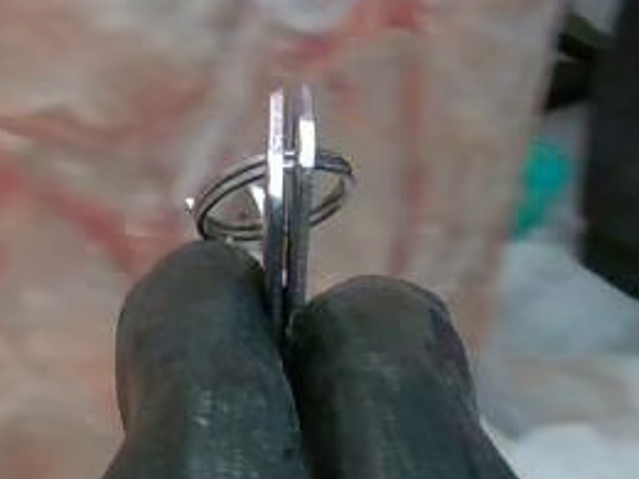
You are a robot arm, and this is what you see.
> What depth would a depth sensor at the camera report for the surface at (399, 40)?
~77 cm
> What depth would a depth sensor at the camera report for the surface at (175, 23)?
~64 cm
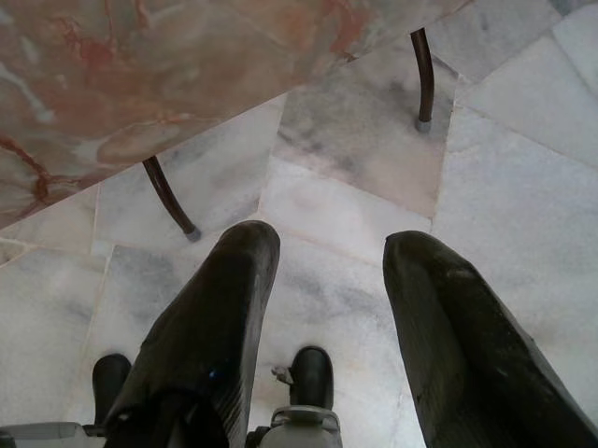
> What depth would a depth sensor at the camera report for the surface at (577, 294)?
~64 cm
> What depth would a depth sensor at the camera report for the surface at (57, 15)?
~27 cm
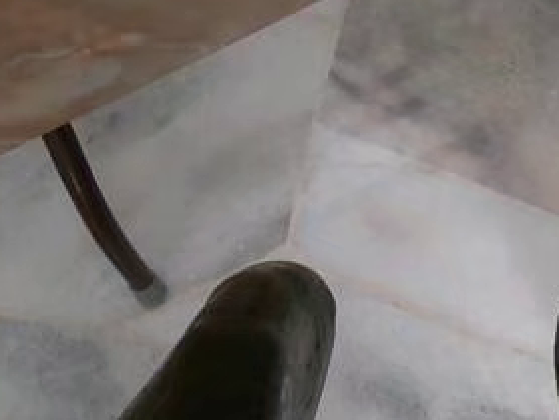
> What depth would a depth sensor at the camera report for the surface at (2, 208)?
~75 cm
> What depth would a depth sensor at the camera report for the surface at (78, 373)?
~70 cm
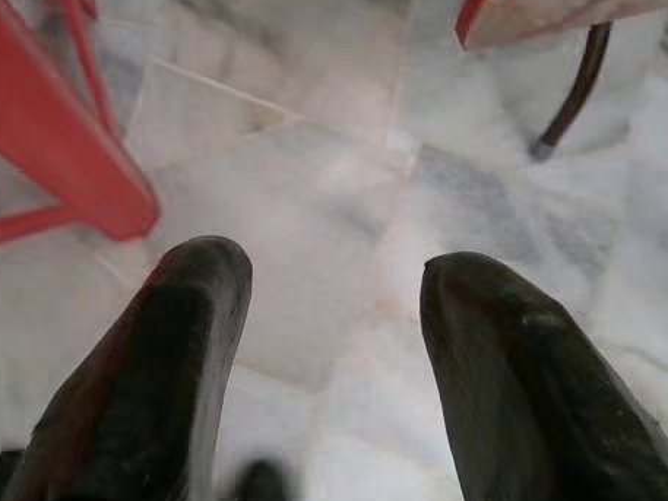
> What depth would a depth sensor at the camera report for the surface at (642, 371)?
~73 cm
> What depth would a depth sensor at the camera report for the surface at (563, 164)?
~77 cm
